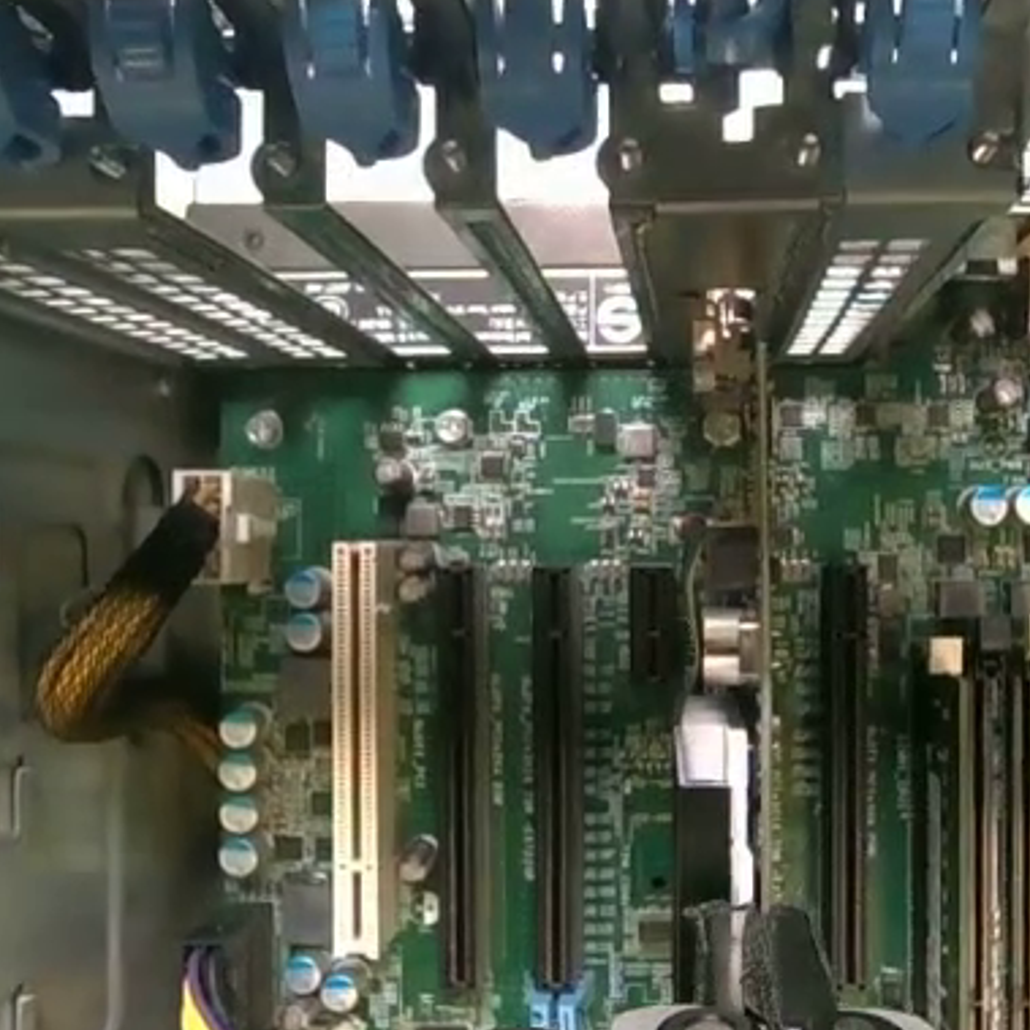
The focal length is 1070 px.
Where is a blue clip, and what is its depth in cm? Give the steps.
Pixel: (349, 69)
Edge pixels: (295, 82), (404, 62)
Size in the image = sqrt((404 - 295)^2 + (82 - 62)^2) = 111 px
Real size: about 1.1 cm
Depth = focal length * real size / size in the image = 1070 * 1.1 / 111 = 10.6 cm
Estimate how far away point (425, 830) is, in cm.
23.3
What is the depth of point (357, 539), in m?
0.235
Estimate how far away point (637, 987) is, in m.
0.232
